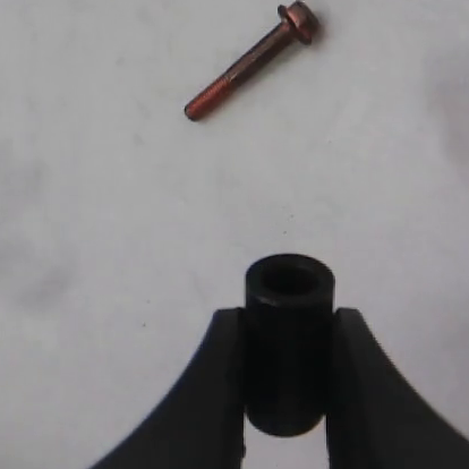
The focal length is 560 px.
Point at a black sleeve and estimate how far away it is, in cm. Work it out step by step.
Pixel: (287, 363)
Endpoints: (289, 254), (289, 436)
Size in pixels = 436 − 254 = 182 px
Actual size ≈ 3.5 cm
Distance from the camera = focal length × actual size / size in pixels = 560 × 3.5 / 182 = 10.8 cm
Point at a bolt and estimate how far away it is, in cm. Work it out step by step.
Pixel: (252, 60)
Endpoints: (216, 108), (310, 8)
Size in pixels = √((310 − 216)² + (108 − 8)²) = 137 px
Actual size ≈ 5.8 cm
Distance from the camera = focal length × actual size / size in pixels = 560 × 5.8 / 137 = 23.7 cm
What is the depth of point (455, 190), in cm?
21.7
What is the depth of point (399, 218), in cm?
22.5
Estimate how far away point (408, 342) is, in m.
0.228
